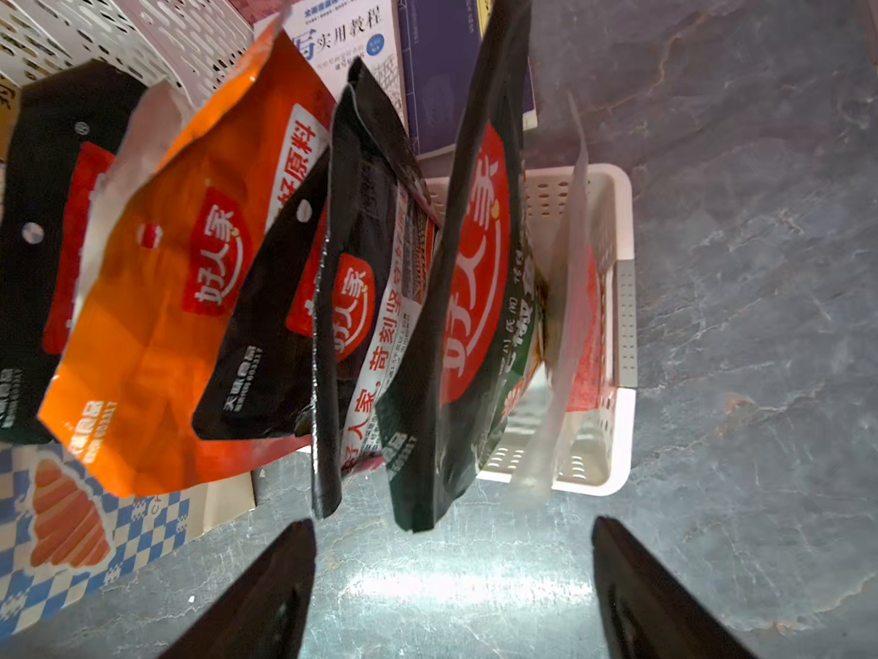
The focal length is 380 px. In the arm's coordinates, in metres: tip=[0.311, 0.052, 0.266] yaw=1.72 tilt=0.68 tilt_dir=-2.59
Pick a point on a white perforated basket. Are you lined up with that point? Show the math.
White perforated basket: pixel (594, 471)
Spot straight below the gripper: (535, 435)
Gap right in the image ≈ 0.045 m
Gap up in the image ≈ -0.016 m
Image right, in the arm's axes = (cos(yaw), sin(yaw)) = (cos(1.72), sin(1.72)) = (-0.149, 0.989)
Image up, in the arm's axes = (-sin(yaw), cos(yaw)) = (-0.989, -0.149)
Move = gap right × image right + gap up × image up = 0.045 × (-0.149, 0.989) + (-0.016) × (-0.989, -0.149) = (0.009, 0.047) m
Goal = tip + move = (0.311, 0.052) + (0.009, 0.047) = (0.320, 0.099) m
Distance to move = √(0.009² + 0.047²) = 0.048 m
Lined up (within 0.02 m)? 0.048 ≥ 0.02, so no
